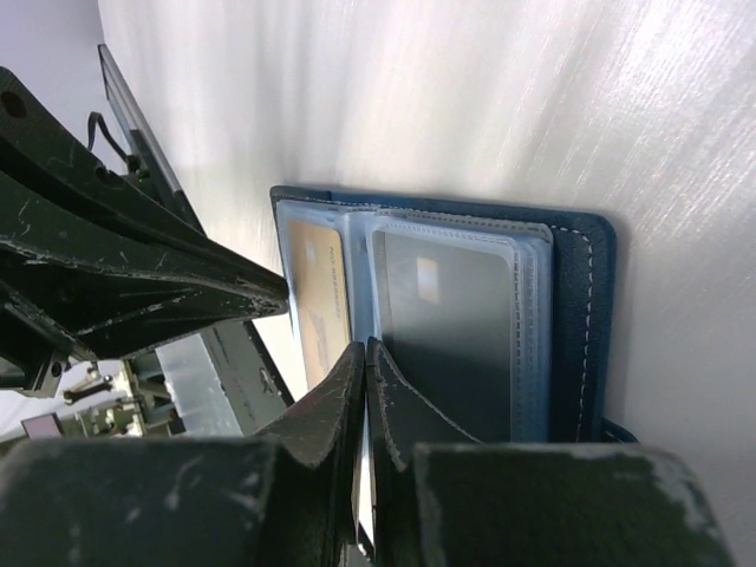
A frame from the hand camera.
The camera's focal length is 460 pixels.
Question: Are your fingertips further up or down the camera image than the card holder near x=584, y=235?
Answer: down

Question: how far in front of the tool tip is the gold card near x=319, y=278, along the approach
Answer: 33 millimetres

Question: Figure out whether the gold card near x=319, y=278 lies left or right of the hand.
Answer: left

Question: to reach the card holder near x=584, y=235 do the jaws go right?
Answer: yes

